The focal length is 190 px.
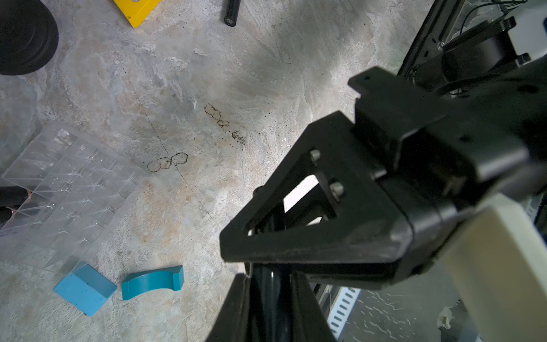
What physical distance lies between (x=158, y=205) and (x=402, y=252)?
1.044 feet

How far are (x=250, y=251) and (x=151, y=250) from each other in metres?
0.276

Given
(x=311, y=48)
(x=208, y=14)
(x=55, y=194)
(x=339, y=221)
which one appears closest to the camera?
(x=339, y=221)

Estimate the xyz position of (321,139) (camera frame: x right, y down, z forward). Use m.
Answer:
(0.027, -0.017, 0.101)

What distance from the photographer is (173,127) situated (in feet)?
0.998

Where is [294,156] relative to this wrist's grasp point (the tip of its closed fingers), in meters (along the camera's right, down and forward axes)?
(0.013, -0.059, 0.010)

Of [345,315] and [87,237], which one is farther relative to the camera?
[345,315]

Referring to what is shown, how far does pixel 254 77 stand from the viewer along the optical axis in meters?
0.333

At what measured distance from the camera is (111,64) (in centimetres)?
28.6

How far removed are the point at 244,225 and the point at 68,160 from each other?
0.326m

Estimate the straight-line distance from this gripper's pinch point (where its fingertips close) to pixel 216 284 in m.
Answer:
0.265

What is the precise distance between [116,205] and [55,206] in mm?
74

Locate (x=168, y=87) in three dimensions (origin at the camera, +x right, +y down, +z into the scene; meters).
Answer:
(-0.161, -0.128, 0.303)

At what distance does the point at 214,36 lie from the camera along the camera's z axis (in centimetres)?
31.9

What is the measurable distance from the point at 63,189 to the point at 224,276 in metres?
0.262

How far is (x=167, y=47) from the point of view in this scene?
0.303m

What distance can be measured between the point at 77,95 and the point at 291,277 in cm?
37.5

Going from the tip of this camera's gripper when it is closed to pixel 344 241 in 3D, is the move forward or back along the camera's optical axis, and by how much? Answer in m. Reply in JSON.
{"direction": "back", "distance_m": 0.021}

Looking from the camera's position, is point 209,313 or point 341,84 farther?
point 341,84

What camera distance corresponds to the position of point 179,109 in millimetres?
306

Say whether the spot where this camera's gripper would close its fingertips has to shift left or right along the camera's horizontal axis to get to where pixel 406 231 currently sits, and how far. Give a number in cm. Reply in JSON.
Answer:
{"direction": "right", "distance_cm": 4.6}

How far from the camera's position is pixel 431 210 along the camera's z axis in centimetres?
6.5

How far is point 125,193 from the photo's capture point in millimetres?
288

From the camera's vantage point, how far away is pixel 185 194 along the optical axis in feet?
1.006

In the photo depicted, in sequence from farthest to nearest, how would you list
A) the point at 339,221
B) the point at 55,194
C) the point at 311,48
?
1. the point at 311,48
2. the point at 55,194
3. the point at 339,221

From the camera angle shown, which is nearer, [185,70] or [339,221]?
[339,221]

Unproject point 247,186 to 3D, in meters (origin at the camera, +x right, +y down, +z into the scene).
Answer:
(-0.039, 0.020, 0.328)
